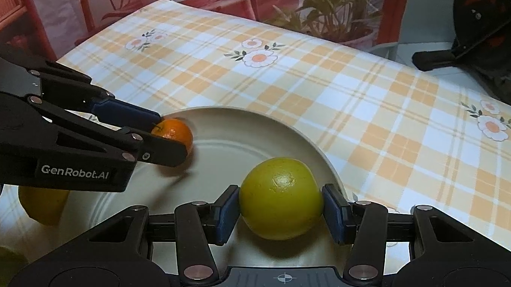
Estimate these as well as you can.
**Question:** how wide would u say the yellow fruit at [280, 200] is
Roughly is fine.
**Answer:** Approximately 4 cm

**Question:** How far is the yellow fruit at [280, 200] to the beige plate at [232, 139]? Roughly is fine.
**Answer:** Approximately 10 cm

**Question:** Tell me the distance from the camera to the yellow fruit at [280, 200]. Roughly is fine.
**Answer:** Approximately 12 cm

